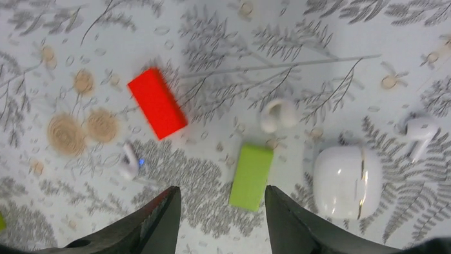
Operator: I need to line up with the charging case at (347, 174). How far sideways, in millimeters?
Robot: The sideways correction needed to align the end effector with the charging case at (347, 174) is 83 mm to the right.
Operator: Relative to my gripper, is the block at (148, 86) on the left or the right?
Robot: To line up with the block at (148, 86), the gripper must shift left.
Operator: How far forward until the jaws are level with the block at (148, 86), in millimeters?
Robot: The fingertips would draw even with the block at (148, 86) after a forward move of 93 mm.
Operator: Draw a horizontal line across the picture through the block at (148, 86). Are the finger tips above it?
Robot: No.
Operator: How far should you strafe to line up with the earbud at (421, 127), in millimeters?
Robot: The arm's lateral step to align the jaws with the earbud at (421, 127) is 129 mm to the right.
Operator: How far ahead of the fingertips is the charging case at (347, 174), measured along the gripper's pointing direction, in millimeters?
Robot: Along where the gripper points, the separation between its tips and the charging case at (347, 174) is 29 mm.
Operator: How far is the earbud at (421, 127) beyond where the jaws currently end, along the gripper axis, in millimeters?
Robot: To be level with the earbud at (421, 127), the gripper must still advance 48 mm.
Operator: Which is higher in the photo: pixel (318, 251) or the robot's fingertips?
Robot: The robot's fingertips are higher in the photo.
